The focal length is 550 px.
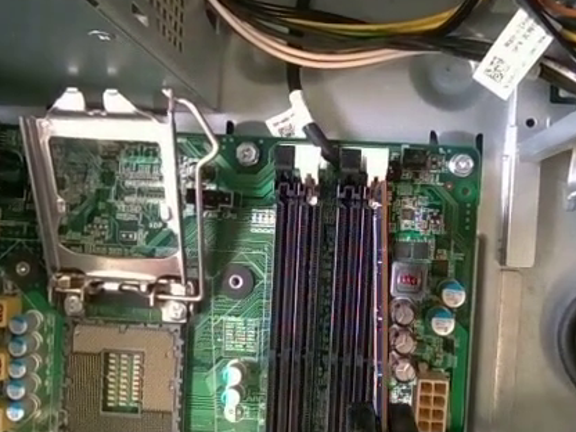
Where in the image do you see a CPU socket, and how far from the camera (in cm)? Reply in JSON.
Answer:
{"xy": [121, 384], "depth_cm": 19.2}

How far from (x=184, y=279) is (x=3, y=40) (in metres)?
0.084

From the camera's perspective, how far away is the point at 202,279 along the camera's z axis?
187 mm

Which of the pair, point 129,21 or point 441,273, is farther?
point 441,273

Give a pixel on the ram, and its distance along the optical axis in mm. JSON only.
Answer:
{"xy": [380, 302], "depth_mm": 176}

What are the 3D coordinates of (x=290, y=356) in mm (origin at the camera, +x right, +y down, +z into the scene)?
(1, 47, 181)

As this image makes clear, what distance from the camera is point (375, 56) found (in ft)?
0.626

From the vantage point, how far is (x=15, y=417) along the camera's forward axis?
0.189 meters

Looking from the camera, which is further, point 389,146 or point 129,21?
point 389,146

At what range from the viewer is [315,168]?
0.562 ft

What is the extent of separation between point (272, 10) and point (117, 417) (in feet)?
0.480

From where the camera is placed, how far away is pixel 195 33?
173mm

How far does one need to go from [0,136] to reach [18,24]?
87mm

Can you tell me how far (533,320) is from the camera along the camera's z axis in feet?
0.624

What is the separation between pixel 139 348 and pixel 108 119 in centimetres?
7.7

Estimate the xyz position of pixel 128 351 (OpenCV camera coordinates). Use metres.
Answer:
(-0.055, 0.047, 0.192)

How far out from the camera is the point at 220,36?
0.200 meters

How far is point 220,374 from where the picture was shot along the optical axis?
0.189 meters

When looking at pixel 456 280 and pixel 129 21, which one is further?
pixel 456 280
